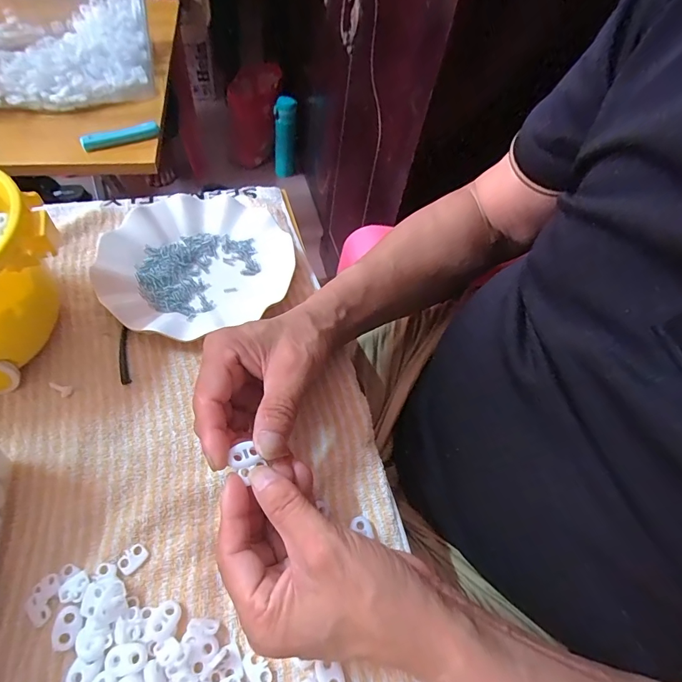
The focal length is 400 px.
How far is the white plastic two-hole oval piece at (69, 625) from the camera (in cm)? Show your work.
Edges: (74, 605), (57, 651)
Actual size ≈ 2.9 cm
Size in the image = √((74 - 57)² + (651 - 605)²) = 49 px
Distance from the camera = focal length × actual size / size in the image = 400 × 2.9 / 49 = 23.7 cm
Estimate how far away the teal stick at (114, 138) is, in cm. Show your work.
Edges: (81, 144), (160, 129)
Actual size ≈ 10.5 cm
Size in the image = √((160 - 81)² + (144 - 129)²) = 80 px
Distance from the camera = focal length × actual size / size in the image = 400 × 10.5 / 80 = 52.5 cm
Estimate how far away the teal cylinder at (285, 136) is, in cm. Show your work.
Edges: (285, 95), (285, 177)
Actual size ≈ 26.8 cm
Size in the image = 177 - 95 = 82 px
Distance from the camera = focal length × actual size / size in the image = 400 × 26.8 / 82 = 130.7 cm
